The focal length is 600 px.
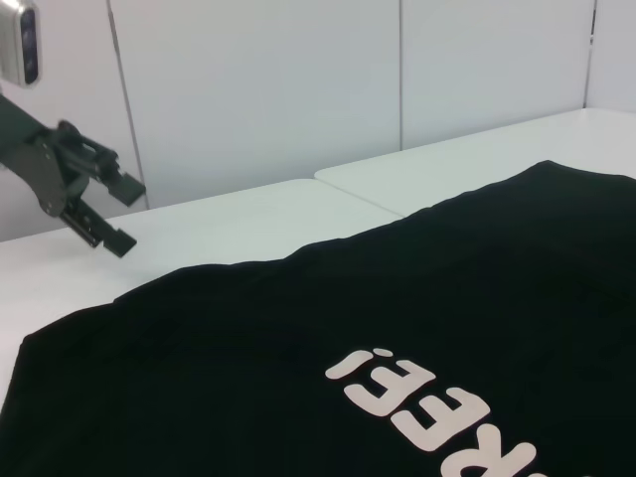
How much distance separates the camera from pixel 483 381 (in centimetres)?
37.9

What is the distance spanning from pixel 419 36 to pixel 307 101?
20.0cm

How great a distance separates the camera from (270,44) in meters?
0.807

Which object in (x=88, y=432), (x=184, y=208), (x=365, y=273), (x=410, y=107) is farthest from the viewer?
(x=410, y=107)

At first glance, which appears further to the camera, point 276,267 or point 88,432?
point 276,267

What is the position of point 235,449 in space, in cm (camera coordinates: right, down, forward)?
(-5.0, 11.7, 33.8)

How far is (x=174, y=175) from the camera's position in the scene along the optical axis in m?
0.812

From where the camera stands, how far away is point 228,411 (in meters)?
0.368

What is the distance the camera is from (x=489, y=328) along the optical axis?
436mm

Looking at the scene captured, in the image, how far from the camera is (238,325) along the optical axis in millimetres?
460

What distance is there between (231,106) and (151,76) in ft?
0.355

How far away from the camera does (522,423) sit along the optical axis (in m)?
0.340

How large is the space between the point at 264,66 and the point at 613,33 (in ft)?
1.983

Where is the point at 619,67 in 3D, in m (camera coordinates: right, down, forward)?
(0.495, -0.290, 1.019)

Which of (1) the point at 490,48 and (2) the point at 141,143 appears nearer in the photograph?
(2) the point at 141,143

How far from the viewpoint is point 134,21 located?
2.405 ft

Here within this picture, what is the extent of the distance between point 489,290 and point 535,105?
2.157 feet

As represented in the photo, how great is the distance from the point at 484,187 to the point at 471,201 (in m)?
0.054

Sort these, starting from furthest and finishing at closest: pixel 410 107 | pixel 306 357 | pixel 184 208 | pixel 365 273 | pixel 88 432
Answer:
pixel 410 107 → pixel 184 208 → pixel 365 273 → pixel 306 357 → pixel 88 432

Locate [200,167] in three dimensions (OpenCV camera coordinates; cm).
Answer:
(-16.9, -9.9, 82.4)

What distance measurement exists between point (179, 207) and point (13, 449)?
1.437 ft

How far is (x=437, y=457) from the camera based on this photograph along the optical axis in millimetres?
322

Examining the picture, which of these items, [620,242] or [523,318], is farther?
[620,242]
